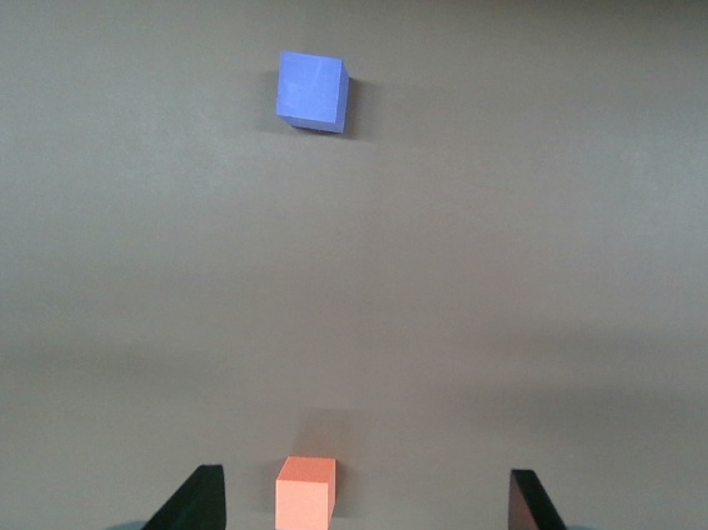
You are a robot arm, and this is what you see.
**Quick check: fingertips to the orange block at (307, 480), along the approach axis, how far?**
~14.7 inches

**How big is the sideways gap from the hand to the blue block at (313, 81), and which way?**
2.9 inches left

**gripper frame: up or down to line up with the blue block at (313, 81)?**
up

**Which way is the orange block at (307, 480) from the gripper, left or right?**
left

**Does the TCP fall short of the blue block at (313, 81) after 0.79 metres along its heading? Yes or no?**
no

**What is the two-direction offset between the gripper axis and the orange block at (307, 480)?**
3.8 inches left and 7.5 inches down

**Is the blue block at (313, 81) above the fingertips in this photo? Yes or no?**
yes

